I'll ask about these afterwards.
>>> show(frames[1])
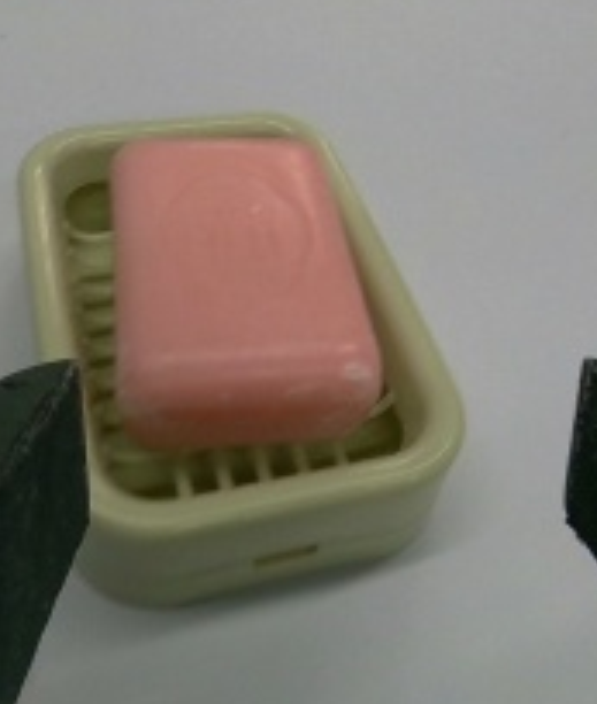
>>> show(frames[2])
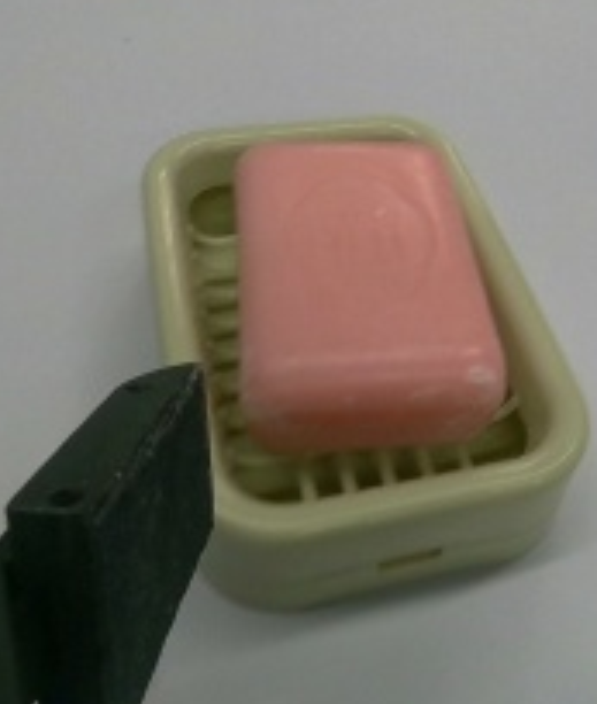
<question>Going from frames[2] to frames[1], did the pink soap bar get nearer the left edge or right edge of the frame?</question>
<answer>left edge</answer>
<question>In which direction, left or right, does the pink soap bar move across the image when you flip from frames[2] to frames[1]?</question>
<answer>left</answer>
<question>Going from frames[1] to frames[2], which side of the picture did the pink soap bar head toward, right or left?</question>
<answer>right</answer>
